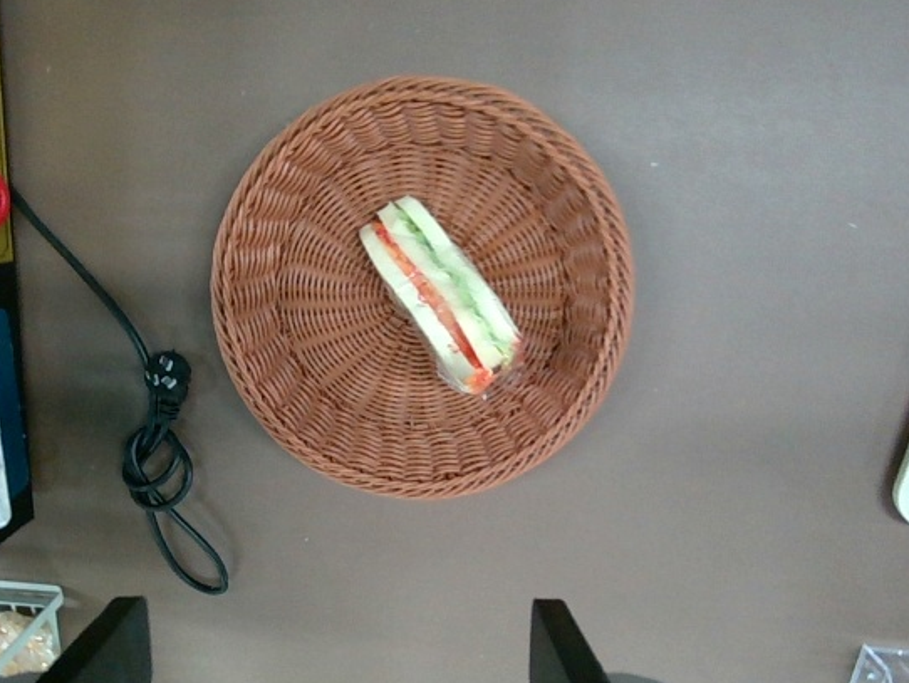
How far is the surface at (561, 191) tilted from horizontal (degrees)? 63
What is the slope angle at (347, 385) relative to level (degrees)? 3
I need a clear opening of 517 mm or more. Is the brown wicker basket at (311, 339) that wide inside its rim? No
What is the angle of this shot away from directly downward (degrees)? 13
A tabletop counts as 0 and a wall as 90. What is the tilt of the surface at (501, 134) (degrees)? 64
